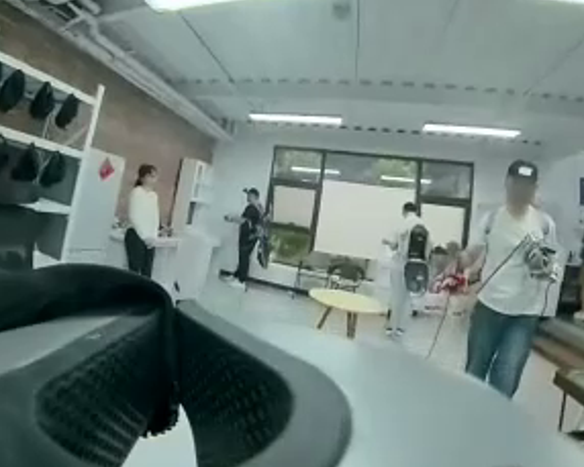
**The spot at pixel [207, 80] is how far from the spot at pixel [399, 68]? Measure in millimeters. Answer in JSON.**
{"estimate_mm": 2378}

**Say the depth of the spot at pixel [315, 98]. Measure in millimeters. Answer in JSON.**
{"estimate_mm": 3519}

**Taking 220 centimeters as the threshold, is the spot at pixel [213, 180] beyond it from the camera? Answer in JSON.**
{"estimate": true}

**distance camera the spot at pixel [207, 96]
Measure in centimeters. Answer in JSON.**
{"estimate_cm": 373.2}

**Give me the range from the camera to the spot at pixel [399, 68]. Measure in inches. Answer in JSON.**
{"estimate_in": 117.6}

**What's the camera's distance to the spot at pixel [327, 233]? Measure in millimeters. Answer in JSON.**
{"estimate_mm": 5220}

